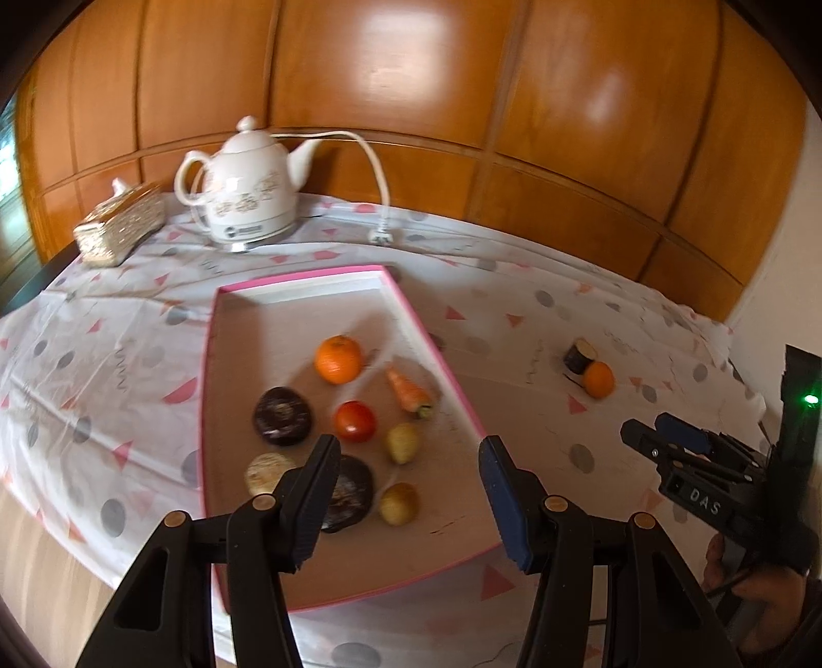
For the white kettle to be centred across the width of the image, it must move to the right.
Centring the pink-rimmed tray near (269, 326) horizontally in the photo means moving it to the right.
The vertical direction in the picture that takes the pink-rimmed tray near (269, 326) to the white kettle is up.
